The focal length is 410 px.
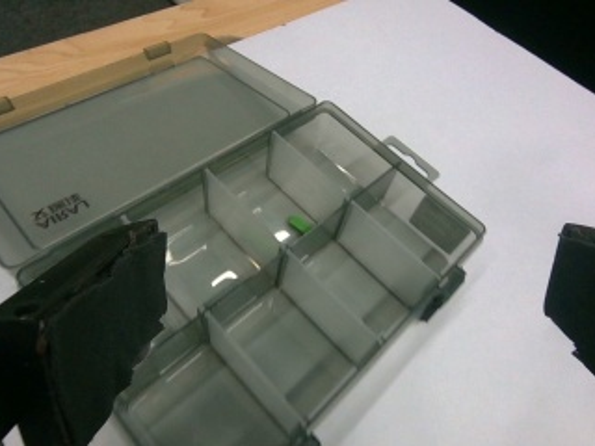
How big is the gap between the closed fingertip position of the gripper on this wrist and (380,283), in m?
0.135

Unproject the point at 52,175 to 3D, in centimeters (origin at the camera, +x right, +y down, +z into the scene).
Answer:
(-14.3, -2.8, 24.2)

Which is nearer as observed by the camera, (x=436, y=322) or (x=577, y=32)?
(x=436, y=322)

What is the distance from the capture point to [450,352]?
0.224 m

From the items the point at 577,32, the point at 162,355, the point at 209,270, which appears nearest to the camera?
the point at 162,355

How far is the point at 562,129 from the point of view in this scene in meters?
0.350

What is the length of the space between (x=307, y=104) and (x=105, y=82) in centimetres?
14.7

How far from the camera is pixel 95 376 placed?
2.65 inches

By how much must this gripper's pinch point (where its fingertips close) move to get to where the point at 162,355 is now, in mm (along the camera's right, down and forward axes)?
(-75, 51, 68)

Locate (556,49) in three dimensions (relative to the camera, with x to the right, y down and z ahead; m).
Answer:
(0.350, -0.235, 0.523)

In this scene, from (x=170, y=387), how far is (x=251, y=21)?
1.141 ft

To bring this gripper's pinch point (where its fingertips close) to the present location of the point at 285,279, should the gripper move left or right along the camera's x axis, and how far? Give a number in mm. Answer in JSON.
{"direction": "left", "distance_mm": 22}

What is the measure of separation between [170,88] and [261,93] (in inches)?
2.66

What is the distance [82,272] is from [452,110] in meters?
0.339

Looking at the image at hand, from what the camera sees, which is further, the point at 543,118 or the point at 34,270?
the point at 543,118

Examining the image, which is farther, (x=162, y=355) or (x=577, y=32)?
(x=577, y=32)

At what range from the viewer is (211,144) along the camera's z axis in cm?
27.0

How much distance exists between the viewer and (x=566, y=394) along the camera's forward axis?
0.218 metres

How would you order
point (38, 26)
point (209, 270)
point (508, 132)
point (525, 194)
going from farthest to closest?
point (38, 26) > point (508, 132) > point (525, 194) > point (209, 270)

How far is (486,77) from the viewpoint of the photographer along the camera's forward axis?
0.376 meters

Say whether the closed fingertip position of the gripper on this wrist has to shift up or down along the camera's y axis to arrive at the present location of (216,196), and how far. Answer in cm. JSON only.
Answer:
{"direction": "up", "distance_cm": 2.2}

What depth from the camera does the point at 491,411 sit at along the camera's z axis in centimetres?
20.8

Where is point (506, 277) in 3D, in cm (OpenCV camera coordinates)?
(13.7, 3.6, 25.6)

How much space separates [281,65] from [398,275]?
212 mm

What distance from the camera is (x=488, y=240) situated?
27.0 cm

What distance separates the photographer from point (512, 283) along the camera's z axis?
0.254 metres
